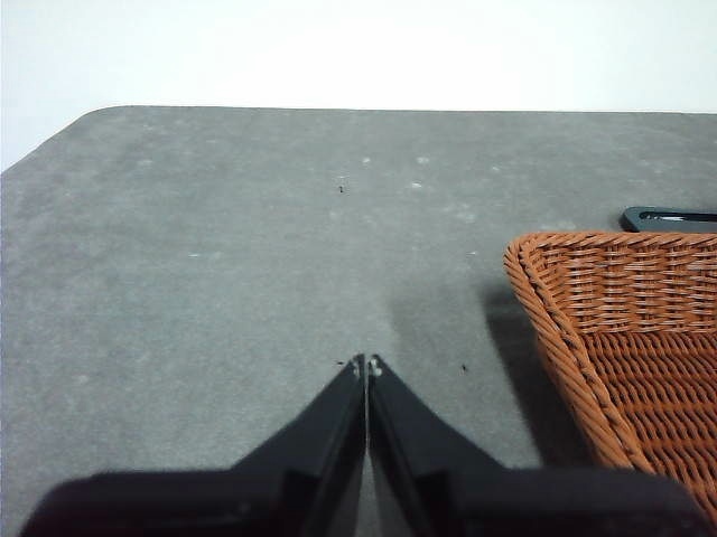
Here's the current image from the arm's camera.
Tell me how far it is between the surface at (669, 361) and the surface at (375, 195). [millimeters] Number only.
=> 288
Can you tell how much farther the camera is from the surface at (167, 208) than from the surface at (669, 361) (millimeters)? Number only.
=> 162
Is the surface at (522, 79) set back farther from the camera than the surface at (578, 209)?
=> Yes.
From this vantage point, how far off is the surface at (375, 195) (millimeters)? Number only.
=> 493
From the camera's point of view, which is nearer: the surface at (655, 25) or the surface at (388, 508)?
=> surface at (388, 508)
